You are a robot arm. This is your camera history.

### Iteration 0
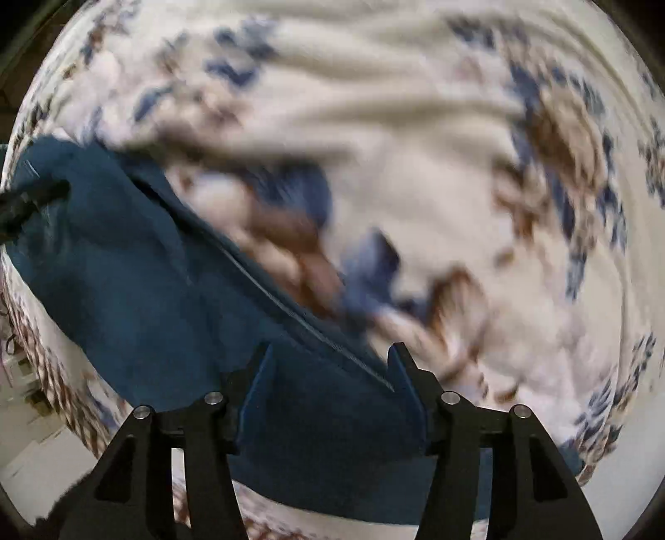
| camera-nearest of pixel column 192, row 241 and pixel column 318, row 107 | pixel column 318, row 107 |
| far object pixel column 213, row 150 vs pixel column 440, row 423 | pixel column 213, row 150 |

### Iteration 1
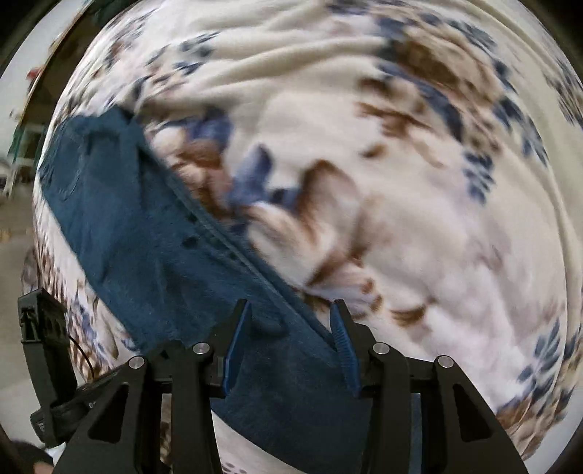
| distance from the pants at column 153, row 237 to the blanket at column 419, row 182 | 0.19 m |

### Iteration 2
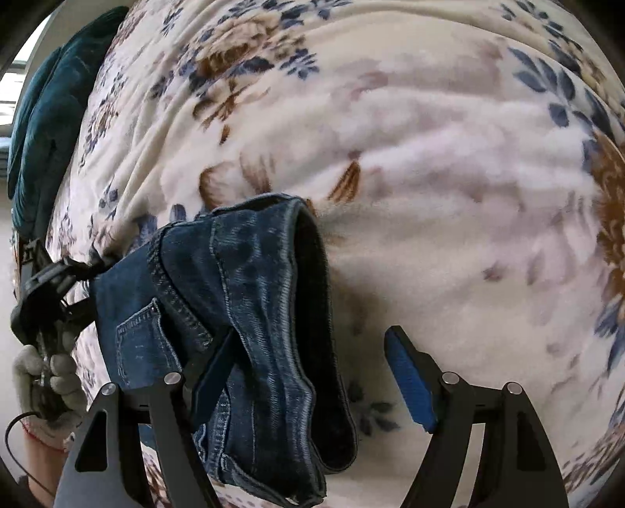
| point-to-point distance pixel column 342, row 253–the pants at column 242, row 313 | 0.05 m |
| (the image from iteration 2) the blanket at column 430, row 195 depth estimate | 0.09 m |
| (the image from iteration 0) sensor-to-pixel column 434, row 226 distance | 0.16 m |
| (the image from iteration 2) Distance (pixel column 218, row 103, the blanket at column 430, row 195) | 0.15 m |
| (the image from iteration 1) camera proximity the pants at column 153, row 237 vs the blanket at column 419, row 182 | the blanket |
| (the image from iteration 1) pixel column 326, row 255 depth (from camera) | 0.12 m |
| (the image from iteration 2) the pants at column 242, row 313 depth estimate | 0.09 m |
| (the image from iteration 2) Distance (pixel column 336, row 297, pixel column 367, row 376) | 0.04 m |
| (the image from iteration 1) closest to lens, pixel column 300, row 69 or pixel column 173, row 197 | pixel column 300, row 69 |
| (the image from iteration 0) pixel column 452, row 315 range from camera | 0.17 m |
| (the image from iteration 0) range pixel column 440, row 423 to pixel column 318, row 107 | 0.20 m |
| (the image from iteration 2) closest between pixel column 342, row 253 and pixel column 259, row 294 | pixel column 259, row 294 |
